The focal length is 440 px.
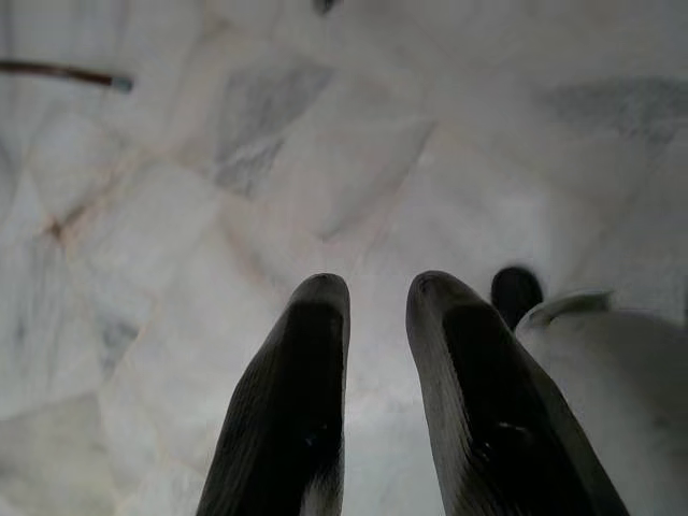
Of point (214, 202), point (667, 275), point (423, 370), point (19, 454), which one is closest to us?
point (423, 370)

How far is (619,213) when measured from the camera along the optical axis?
606mm

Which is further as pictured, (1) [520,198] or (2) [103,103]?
(2) [103,103]

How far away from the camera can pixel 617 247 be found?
605 millimetres

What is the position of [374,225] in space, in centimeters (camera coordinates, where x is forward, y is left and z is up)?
(69.0, -4.1, 5.1)

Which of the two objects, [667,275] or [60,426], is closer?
[667,275]

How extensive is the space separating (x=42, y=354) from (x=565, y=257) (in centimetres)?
97.3

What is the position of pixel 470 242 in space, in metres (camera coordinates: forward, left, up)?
(0.652, -0.180, 0.023)

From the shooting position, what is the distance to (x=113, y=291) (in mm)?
837

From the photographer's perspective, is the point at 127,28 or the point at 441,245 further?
the point at 127,28

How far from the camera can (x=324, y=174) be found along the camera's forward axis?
713mm

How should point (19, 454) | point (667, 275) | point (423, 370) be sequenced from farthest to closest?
1. point (19, 454)
2. point (667, 275)
3. point (423, 370)

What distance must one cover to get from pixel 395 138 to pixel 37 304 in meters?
0.78

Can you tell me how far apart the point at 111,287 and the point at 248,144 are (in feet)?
1.26

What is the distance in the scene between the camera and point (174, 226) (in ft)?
2.63

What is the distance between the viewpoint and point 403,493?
0.68m

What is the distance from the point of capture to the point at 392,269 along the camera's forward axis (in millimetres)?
683

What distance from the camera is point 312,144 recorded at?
72.1 cm

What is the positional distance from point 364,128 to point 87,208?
1.848ft

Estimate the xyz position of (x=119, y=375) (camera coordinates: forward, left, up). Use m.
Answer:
(0.834, 0.433, -0.223)

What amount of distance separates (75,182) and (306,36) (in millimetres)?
527

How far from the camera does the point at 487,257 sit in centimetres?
64.5

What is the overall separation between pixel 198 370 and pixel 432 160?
21.30 inches
